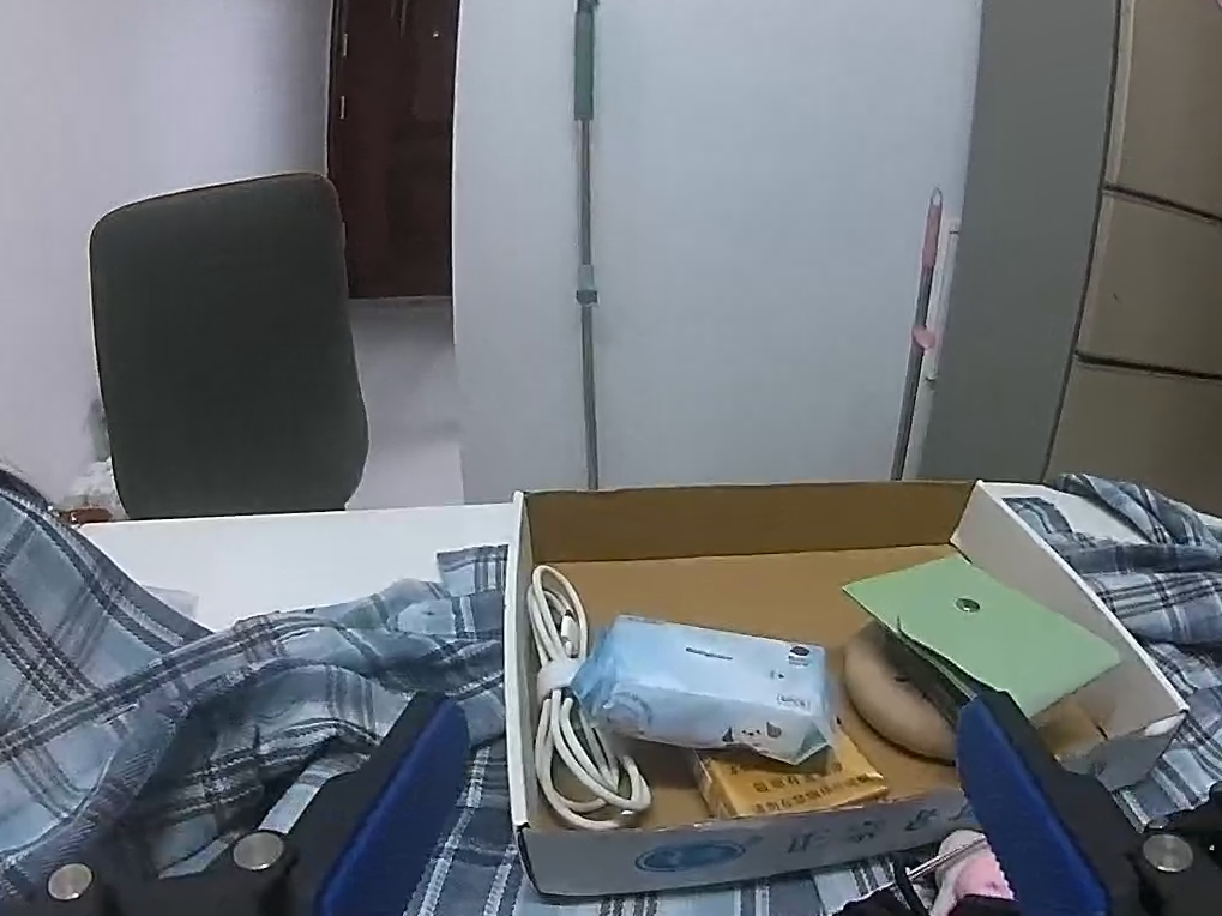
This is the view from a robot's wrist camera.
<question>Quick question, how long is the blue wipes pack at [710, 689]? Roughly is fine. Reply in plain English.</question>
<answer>The actual length of the blue wipes pack at [710, 689] is close to 8cm.</answer>
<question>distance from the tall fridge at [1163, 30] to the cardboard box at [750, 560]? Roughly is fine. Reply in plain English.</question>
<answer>The segment joining the tall fridge at [1163, 30] and the cardboard box at [750, 560] has a length of 96cm.</answer>
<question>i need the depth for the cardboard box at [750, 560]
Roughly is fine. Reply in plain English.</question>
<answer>Looking through the camera, the cardboard box at [750, 560] is about 37cm away.</answer>
